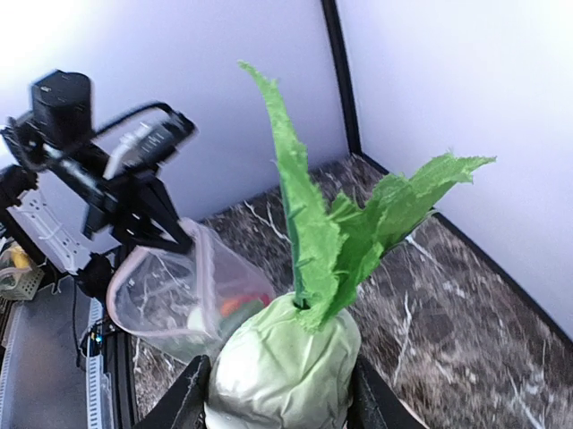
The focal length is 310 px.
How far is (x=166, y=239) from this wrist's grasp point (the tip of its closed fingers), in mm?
234

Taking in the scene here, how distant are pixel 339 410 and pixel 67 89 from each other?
318 millimetres

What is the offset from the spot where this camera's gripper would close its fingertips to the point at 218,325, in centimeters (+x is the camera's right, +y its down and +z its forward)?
(-4.9, 3.9, 14.4)

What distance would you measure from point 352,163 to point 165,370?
0.693 meters

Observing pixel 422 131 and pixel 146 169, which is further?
pixel 422 131

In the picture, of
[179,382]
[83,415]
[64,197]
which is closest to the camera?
[179,382]

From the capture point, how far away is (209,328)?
0.756 feet

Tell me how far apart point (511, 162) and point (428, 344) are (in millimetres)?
322

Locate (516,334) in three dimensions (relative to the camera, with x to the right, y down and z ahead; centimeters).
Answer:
(39.0, 19.6, 37.1)

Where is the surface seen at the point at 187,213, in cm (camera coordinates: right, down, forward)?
(-25.6, -0.5, 84.1)

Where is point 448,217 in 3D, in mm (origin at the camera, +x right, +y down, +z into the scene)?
(376, 6, 609)

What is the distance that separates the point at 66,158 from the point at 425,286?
569 millimetres

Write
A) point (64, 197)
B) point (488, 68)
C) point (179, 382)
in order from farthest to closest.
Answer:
point (64, 197), point (488, 68), point (179, 382)

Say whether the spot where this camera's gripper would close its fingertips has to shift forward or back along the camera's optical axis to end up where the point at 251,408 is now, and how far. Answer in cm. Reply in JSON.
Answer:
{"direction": "back", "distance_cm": 2.3}

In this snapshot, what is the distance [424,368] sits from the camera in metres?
0.392

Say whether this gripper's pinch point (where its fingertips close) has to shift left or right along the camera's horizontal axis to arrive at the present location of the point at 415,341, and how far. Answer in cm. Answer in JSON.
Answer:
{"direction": "right", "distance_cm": 22.0}

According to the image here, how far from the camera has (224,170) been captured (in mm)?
812

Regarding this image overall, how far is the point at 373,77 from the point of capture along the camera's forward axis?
0.661 metres

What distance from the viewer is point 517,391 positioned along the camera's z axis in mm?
306

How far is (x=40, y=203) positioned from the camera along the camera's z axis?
0.473 meters

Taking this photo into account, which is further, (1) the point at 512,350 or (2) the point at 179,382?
(1) the point at 512,350

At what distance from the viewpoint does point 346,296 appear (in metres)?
0.080

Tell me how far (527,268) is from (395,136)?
430 millimetres

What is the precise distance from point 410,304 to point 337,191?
36.2 centimetres

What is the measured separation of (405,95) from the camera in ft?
1.914

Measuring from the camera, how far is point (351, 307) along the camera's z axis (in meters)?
0.512
